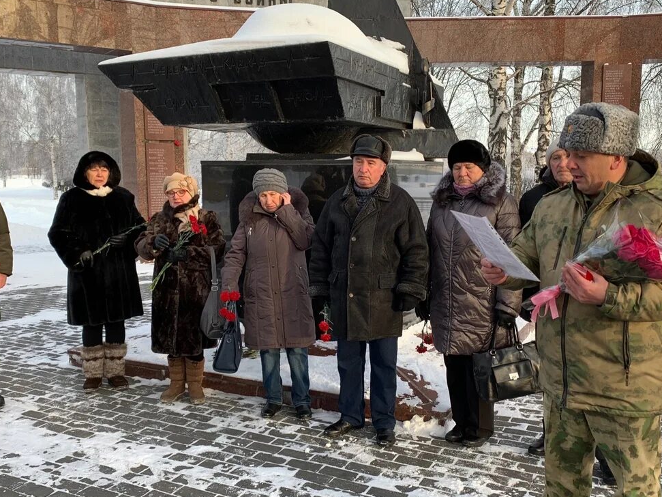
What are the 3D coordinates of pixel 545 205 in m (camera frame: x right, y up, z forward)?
(0.85, 0.17, 2.60)

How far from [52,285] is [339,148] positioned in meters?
6.54

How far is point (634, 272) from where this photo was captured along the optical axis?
2.07 m

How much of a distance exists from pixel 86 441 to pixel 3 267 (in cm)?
147

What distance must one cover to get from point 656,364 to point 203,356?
323 cm

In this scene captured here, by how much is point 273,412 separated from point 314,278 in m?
1.06

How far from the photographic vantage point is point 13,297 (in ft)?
30.3

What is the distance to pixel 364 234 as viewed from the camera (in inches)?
149

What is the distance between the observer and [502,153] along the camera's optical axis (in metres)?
14.8

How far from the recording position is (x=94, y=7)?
1177cm

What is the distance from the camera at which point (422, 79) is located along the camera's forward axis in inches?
243

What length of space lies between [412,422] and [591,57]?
11197 millimetres

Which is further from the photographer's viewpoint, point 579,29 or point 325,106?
point 579,29

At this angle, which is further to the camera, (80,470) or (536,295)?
(80,470)

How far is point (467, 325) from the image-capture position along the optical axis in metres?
3.71

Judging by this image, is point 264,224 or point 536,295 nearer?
point 536,295

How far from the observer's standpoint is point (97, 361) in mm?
4918

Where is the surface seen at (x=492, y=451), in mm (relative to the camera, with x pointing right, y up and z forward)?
(943, -1184, 3805)

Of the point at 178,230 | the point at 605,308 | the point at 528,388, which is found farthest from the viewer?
the point at 178,230

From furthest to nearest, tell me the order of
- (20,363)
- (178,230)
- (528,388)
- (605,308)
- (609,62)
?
(609,62) → (20,363) → (178,230) → (528,388) → (605,308)

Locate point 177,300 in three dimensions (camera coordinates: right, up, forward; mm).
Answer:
(-1075, -366, 4532)

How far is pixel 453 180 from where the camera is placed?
3.86m

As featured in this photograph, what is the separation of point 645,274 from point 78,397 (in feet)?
13.4
